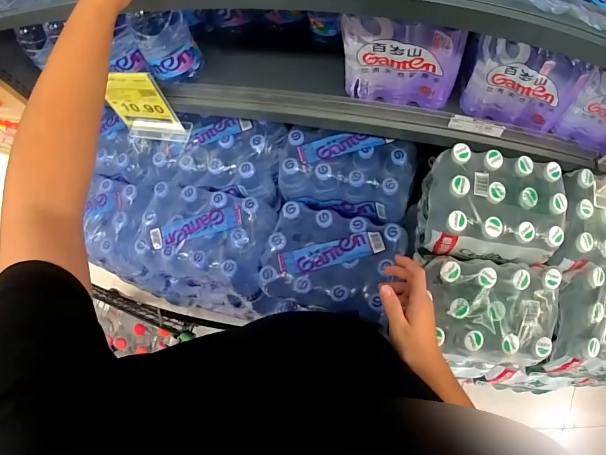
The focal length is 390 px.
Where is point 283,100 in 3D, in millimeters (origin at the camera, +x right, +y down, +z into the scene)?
(-37, -262, 783)

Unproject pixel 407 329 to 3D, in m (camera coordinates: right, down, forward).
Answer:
(0.131, 0.124, 0.453)

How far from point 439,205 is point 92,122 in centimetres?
53.2

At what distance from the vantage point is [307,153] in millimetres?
765

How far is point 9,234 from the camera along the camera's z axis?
10.34 inches

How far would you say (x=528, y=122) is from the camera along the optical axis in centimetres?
57.8

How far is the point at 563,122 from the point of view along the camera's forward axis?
56.5 cm

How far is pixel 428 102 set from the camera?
2.004 feet

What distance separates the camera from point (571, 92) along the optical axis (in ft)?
1.57

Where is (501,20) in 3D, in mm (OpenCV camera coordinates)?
(276, -254, 411)

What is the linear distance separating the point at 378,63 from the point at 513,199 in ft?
1.02

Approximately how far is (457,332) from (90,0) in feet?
2.16

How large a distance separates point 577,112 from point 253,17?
653 mm

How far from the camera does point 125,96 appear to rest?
69.7cm

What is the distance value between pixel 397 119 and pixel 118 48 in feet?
1.79

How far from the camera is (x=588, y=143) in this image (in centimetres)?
59.3

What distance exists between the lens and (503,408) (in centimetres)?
146.2
